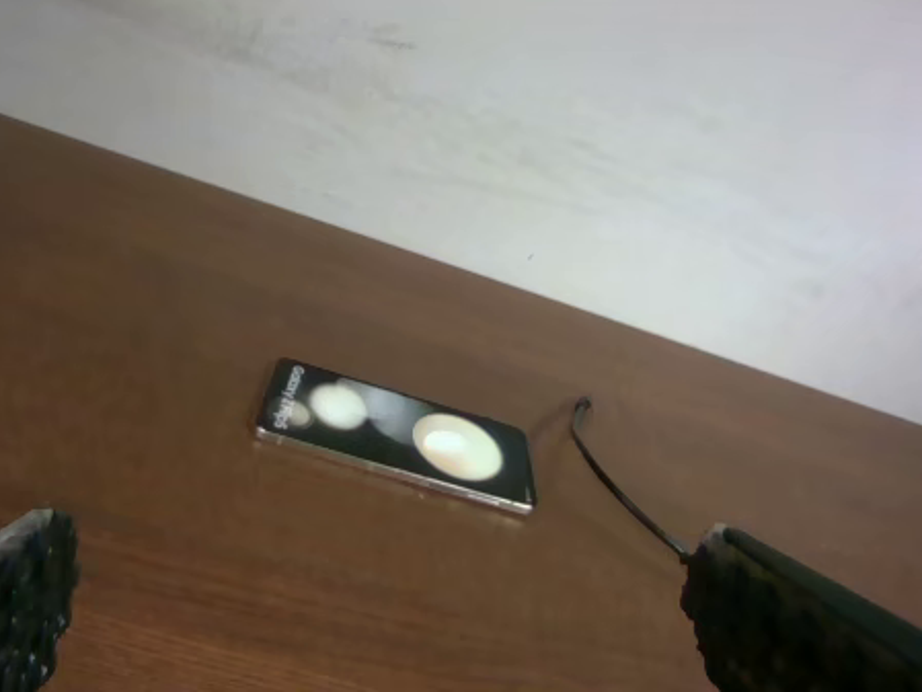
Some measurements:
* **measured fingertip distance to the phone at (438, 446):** 30 centimetres
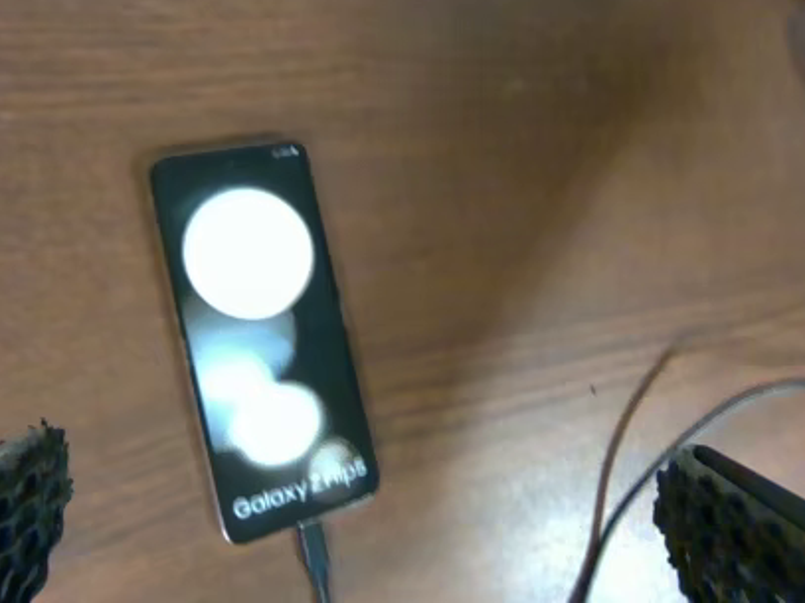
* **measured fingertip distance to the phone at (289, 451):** 19 centimetres
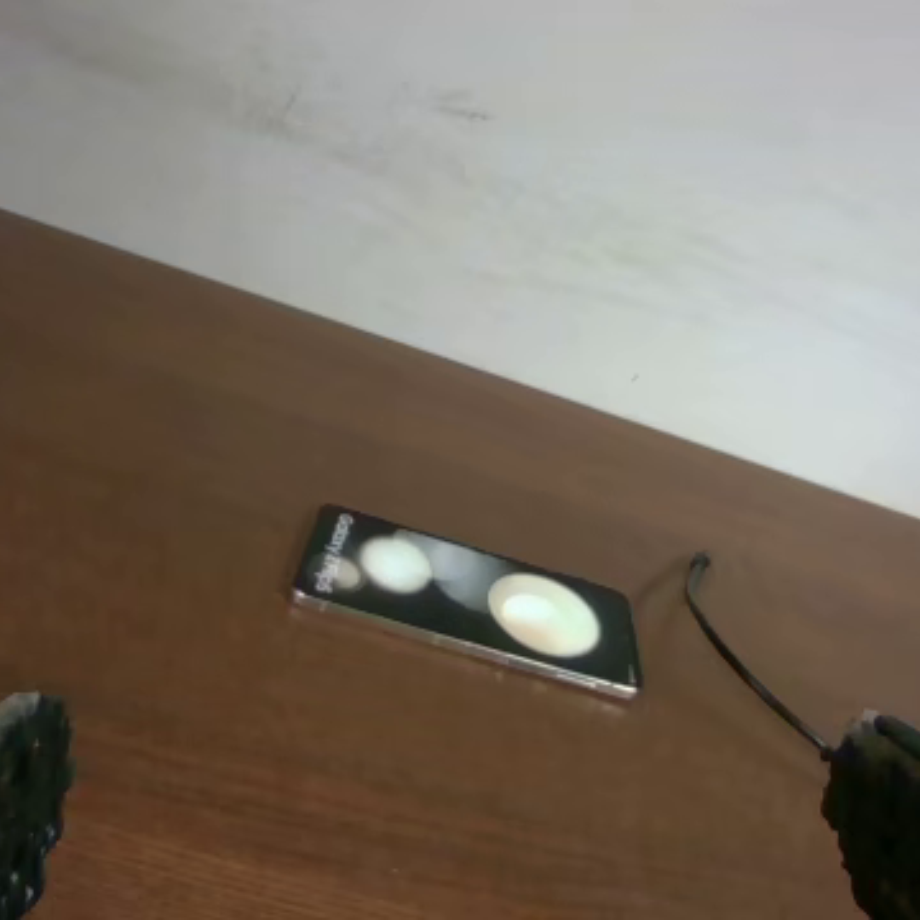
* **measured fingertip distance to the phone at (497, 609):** 30 centimetres
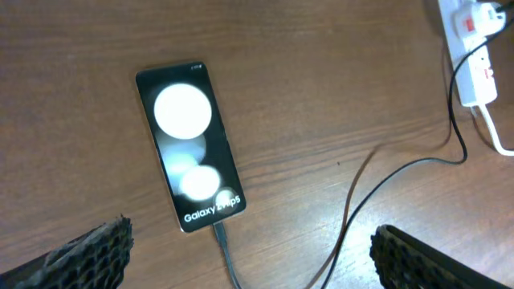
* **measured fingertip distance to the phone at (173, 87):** 21 centimetres
